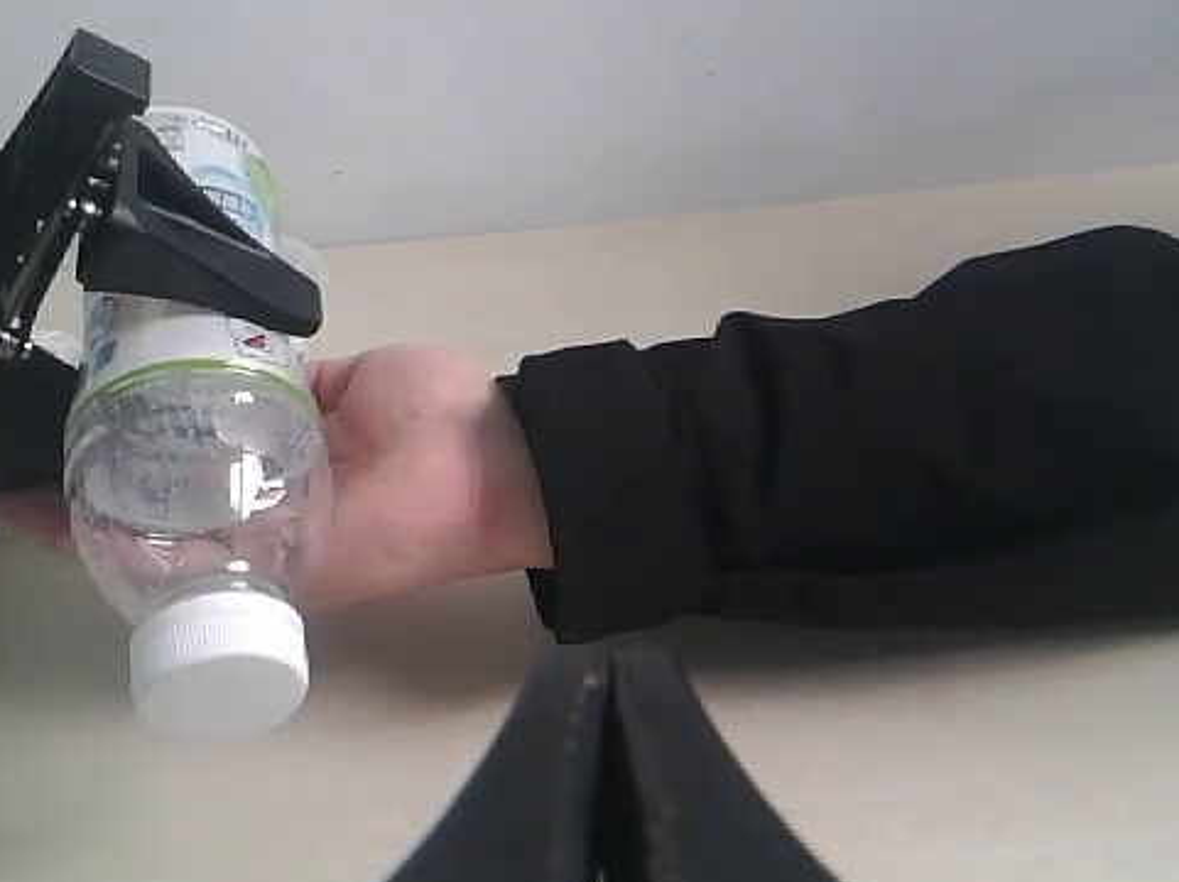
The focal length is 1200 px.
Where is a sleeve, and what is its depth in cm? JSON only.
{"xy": [1111, 425], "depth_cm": 32.7}
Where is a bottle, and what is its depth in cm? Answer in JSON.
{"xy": [197, 461], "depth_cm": 25.1}
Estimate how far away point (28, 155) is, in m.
0.269
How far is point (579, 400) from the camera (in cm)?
33.0
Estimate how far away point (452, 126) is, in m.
0.638
